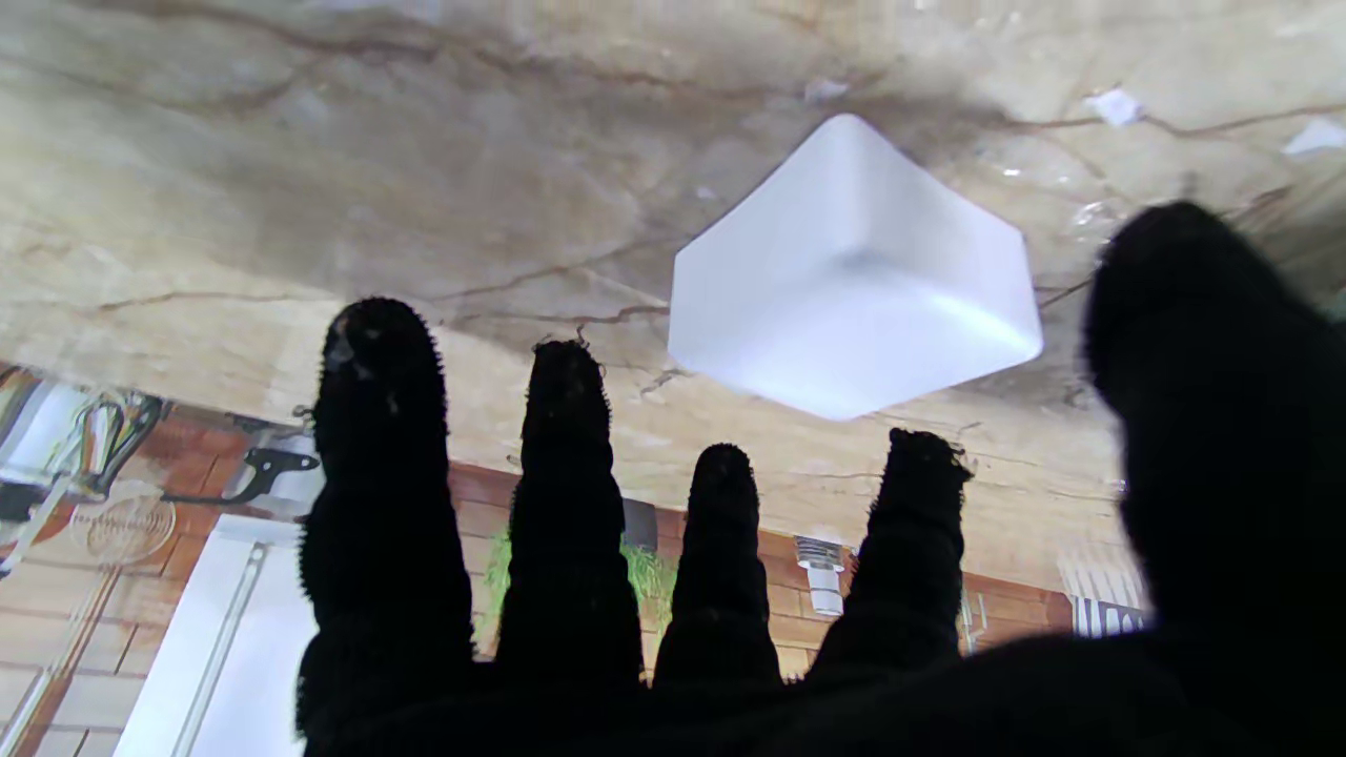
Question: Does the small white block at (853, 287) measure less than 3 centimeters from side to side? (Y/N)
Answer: N.

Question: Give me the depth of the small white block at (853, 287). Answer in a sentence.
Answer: The image puts the small white block at (853, 287) at a depth of 9.9 centimeters.

